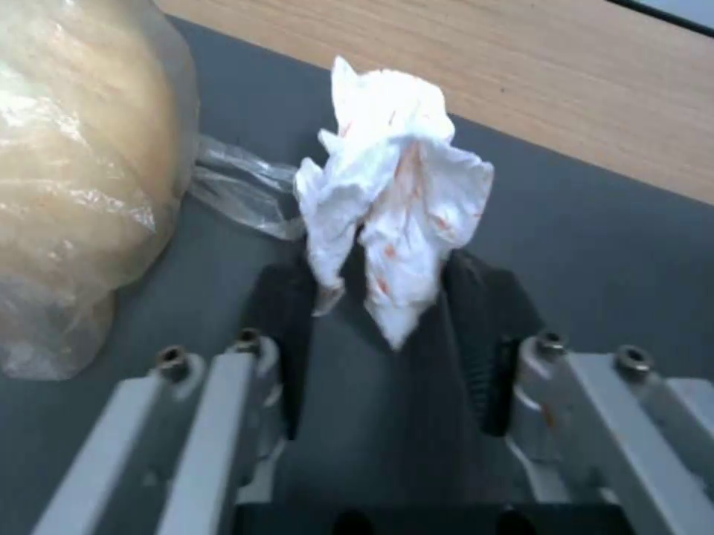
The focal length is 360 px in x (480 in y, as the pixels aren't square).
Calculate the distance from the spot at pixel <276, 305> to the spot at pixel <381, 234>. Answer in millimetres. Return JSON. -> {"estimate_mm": 35}
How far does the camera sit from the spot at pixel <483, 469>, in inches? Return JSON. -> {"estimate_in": 4.7}
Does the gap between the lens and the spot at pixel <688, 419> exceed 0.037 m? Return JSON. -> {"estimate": true}
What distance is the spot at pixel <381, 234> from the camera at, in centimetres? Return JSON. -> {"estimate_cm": 10.8}
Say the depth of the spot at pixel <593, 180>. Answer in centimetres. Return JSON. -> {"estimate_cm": 18.8}
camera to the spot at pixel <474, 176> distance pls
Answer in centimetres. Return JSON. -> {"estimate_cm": 10.2}
